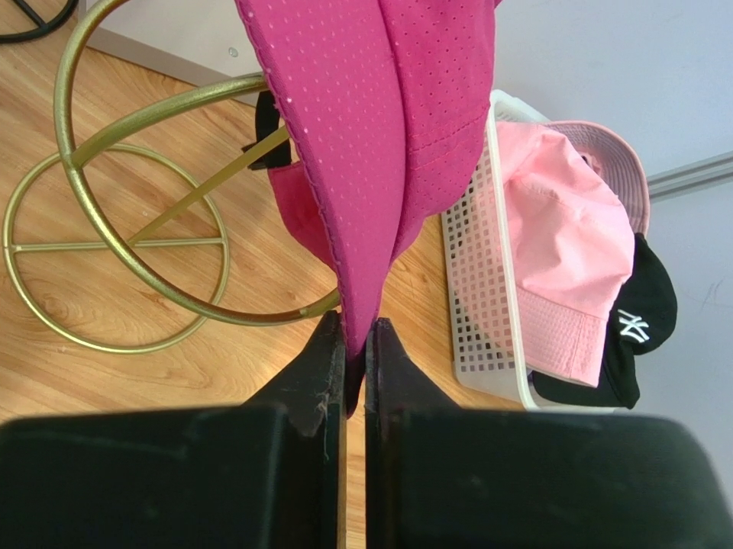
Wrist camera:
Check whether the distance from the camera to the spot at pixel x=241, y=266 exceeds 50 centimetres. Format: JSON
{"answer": false}
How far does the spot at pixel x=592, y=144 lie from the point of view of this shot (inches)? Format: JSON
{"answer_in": 24}
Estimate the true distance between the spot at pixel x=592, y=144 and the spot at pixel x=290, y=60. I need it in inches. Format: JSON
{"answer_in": 23}
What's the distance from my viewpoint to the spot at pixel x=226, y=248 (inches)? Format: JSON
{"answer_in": 15}
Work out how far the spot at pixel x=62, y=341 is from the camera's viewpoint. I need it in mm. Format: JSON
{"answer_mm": 292}
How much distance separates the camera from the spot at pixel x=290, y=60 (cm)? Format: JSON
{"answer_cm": 10}
